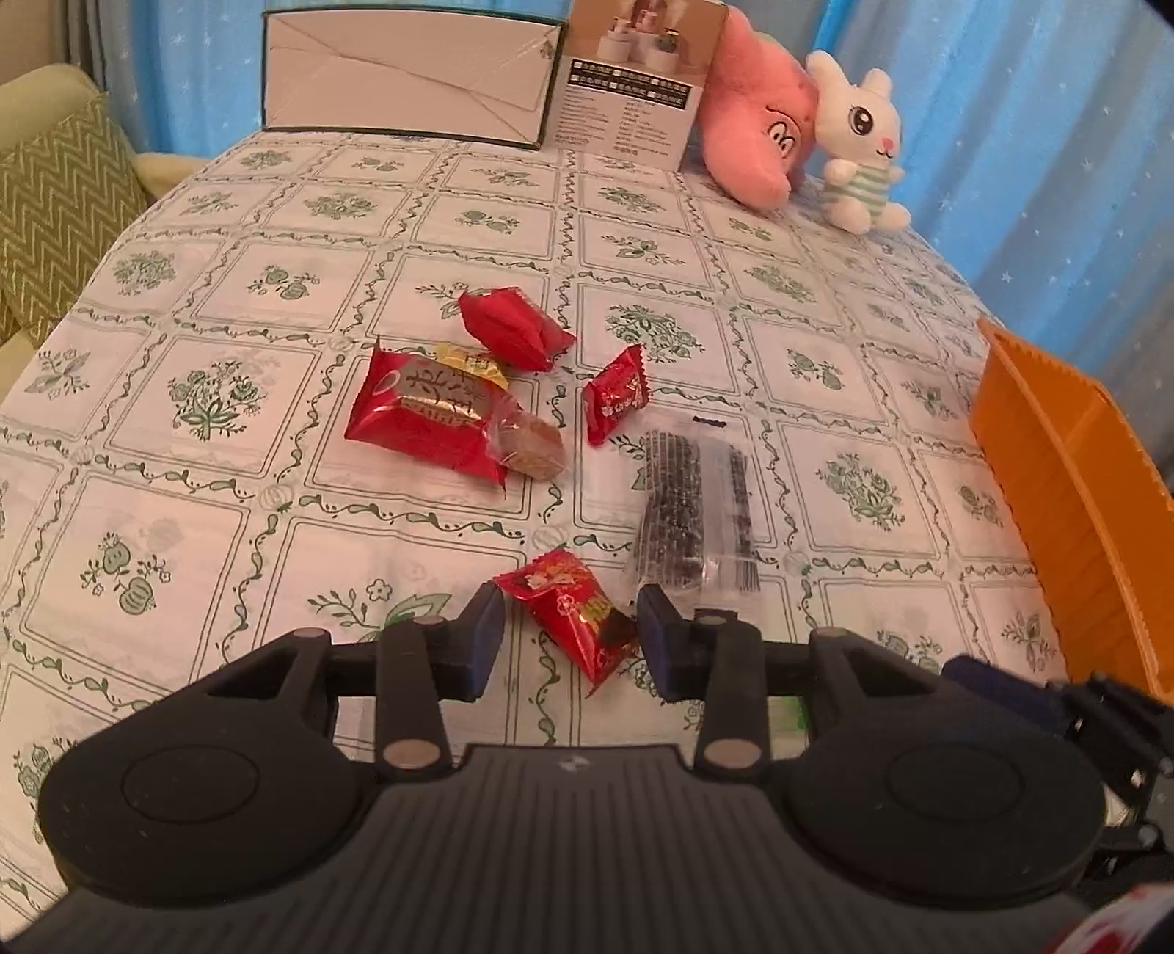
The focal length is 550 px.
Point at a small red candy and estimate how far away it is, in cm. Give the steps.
Position in the image: (617, 392)
Opposite edges: (597, 375), (629, 411)
Apparent size = √((629 - 597)² + (411 - 375)²) = 48 px
Actual size ≈ 2.1 cm
Depth = focal length × actual size / apparent size = 550 × 2.1 / 48 = 24.1 cm
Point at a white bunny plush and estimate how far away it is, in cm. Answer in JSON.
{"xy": [858, 124], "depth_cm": 39.8}
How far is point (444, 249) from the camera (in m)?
0.298
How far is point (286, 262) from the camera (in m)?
0.266
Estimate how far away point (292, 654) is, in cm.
8.2
